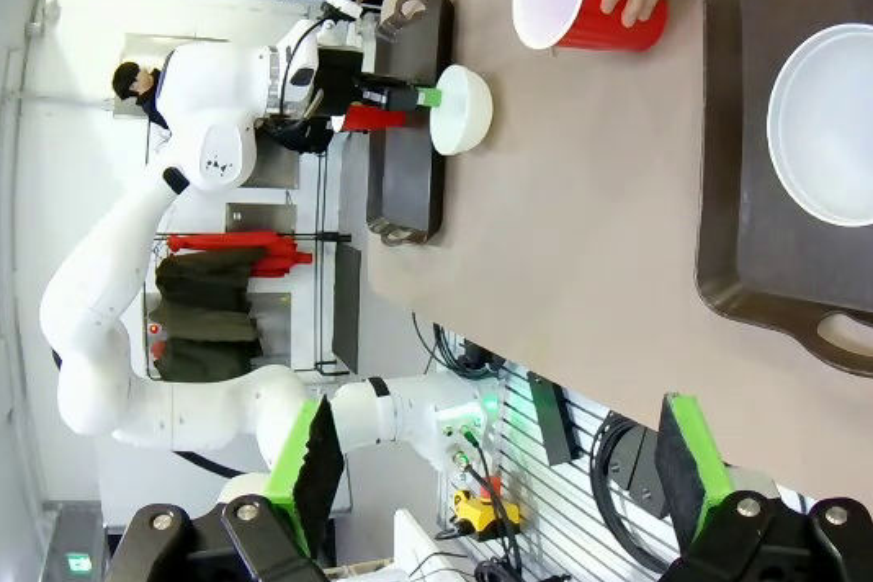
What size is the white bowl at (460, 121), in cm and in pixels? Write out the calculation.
Actual size ≈ 10.3 cm
Edge pixels: (461, 67), (461, 151)
Size in pixels = 151 - 67 = 84 px
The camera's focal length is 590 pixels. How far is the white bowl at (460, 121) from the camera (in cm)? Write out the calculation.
Depth = focal length × actual size / size in pixels = 590 × 10.3 / 84 = 72.3 cm
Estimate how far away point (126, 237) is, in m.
0.672
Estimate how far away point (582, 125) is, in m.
0.578
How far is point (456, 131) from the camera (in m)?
0.710
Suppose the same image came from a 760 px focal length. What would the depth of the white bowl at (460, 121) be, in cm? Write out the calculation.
Depth = focal length × actual size / size in pixels = 760 × 10.3 / 84 = 93.2 cm
